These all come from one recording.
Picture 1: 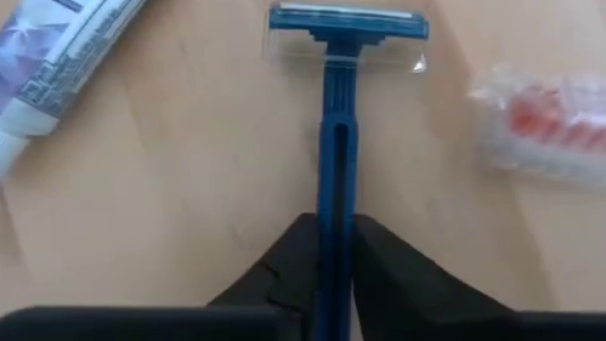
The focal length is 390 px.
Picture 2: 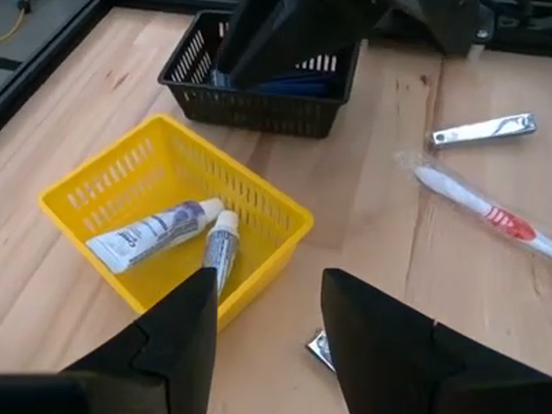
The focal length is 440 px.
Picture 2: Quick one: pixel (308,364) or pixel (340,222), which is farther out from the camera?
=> Pixel (340,222).
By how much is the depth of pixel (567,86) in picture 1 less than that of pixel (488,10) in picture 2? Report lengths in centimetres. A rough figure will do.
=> 34 cm.
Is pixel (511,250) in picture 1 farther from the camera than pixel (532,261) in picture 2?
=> No.
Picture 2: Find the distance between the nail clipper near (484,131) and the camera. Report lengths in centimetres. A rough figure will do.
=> 37 cm.
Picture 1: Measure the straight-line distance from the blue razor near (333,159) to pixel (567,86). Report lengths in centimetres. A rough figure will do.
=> 6 cm.
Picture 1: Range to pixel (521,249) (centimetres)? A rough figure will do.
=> 10 cm.
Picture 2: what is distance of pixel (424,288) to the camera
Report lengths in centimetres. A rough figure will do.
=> 30 cm.
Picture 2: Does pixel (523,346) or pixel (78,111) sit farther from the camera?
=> Pixel (78,111).
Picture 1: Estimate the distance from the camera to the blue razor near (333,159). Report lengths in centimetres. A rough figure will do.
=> 10 cm.
